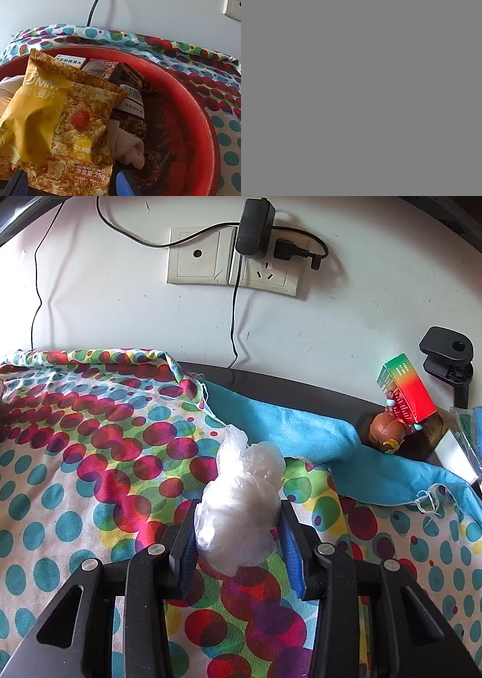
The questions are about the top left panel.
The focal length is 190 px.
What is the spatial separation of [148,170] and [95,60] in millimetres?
176

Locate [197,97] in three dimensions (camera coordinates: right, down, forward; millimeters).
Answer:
(132, -5, 295)

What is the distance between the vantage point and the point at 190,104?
0.764ft

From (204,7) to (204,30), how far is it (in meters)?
0.060

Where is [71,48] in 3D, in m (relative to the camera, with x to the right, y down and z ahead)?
(-0.078, -0.086, 0.300)

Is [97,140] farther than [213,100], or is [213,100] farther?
[213,100]

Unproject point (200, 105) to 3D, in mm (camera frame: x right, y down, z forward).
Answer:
(103, 6, 221)

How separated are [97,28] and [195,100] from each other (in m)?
0.253

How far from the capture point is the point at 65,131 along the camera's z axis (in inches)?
5.54

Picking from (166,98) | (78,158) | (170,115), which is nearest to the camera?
(78,158)

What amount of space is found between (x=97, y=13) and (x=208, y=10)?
0.271 m

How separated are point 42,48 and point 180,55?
11.57 inches

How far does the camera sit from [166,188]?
0.173 metres

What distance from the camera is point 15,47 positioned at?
1.150ft

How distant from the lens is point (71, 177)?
14.0 centimetres

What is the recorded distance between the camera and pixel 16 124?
5.23 inches

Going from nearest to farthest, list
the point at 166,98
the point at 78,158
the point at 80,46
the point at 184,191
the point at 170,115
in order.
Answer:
the point at 78,158 < the point at 184,191 < the point at 170,115 < the point at 166,98 < the point at 80,46

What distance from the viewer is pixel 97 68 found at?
23.7 centimetres

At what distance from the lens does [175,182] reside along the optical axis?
17.8 centimetres

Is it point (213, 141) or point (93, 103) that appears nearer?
point (93, 103)

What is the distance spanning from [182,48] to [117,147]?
28.5cm

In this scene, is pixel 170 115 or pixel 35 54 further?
pixel 170 115

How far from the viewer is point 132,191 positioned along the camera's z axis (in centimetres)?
8.8
